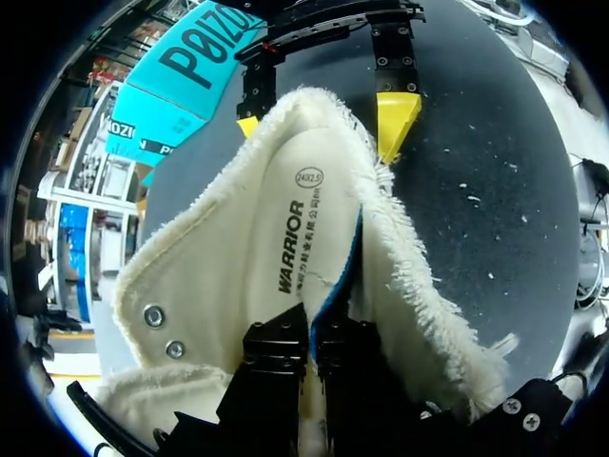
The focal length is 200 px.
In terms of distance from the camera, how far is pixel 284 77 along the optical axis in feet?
0.531

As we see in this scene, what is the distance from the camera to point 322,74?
0.138 metres

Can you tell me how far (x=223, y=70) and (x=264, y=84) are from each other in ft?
0.761

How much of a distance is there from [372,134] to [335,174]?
46 mm

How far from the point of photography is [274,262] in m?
0.104

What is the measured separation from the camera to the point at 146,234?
323mm

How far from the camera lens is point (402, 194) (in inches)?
3.99

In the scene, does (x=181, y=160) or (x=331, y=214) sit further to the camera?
(x=181, y=160)

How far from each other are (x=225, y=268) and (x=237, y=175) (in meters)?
0.045

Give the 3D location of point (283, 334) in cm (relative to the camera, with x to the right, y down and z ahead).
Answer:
(-1.1, 4.2, 7.6)

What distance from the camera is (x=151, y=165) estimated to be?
1.167 feet

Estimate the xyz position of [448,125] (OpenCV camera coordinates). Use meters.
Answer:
(0.084, -0.066, 0.088)

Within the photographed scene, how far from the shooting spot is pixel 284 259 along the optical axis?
0.103m

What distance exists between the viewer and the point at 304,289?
99mm

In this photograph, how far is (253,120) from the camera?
4.36 inches

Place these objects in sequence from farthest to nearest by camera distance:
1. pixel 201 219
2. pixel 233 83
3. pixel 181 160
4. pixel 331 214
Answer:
pixel 181 160 > pixel 233 83 > pixel 331 214 > pixel 201 219

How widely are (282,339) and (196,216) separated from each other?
2.40 inches

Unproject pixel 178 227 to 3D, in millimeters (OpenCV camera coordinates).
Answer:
(-52, -3, 66)

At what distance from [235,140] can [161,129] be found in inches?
7.28

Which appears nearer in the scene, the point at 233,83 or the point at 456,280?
the point at 456,280

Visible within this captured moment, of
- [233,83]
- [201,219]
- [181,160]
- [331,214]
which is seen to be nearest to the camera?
[201,219]

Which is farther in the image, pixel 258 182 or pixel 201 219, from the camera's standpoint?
pixel 258 182
